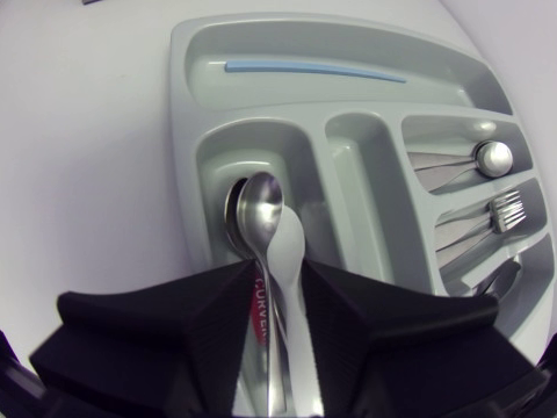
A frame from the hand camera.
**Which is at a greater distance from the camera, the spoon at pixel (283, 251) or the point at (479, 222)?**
The point at (479, 222) sits farther back.

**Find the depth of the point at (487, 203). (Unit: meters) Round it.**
About 0.21 meters from the camera.

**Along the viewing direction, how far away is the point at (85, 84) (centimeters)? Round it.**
Around 14 centimeters.

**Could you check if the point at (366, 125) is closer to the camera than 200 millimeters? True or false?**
true

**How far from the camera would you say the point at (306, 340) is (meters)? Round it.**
Depth: 0.14 meters.

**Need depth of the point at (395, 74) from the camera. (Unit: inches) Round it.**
It's 9 inches away.

